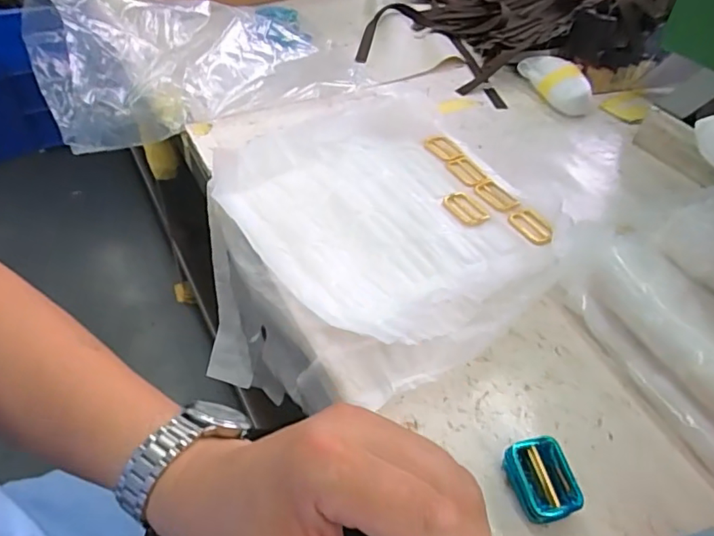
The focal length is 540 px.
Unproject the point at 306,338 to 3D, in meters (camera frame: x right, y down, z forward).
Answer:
(-0.038, 0.053, 0.399)

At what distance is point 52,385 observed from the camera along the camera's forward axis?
29.4 cm

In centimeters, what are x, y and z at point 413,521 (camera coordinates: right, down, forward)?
(2.1, 9.2, 19.5)

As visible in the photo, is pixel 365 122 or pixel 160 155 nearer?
pixel 365 122

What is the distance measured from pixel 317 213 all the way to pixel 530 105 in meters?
0.364

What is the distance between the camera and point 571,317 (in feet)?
1.411

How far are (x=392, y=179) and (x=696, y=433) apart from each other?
1.084ft

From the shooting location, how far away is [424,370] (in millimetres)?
370

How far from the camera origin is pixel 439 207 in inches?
20.55

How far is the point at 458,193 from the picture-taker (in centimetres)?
53.5

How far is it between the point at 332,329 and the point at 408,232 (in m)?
0.135

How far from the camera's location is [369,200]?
0.508 meters

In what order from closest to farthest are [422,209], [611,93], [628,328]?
[628,328] → [422,209] → [611,93]

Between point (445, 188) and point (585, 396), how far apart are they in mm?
246

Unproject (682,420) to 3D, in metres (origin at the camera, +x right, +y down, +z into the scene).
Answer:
(0.217, 0.102, 0.358)

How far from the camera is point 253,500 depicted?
0.692ft

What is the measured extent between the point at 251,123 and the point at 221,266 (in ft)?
0.605

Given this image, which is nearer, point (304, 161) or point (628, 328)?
point (628, 328)

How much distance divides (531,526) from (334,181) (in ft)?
1.123

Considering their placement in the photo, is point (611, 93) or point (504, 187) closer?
point (504, 187)

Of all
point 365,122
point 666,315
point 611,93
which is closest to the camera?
point 666,315

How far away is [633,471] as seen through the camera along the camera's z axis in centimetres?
34.7

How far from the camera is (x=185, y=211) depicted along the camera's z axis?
131.1 centimetres
